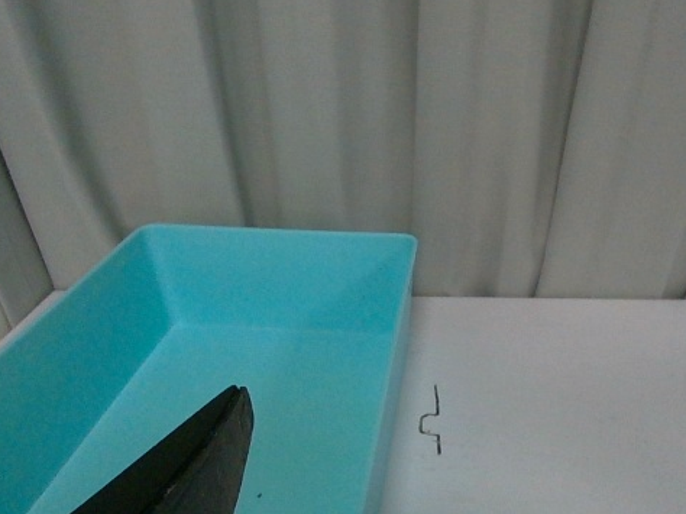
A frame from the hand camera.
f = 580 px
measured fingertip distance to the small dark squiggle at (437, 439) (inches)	13.6
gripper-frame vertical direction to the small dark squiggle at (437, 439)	down
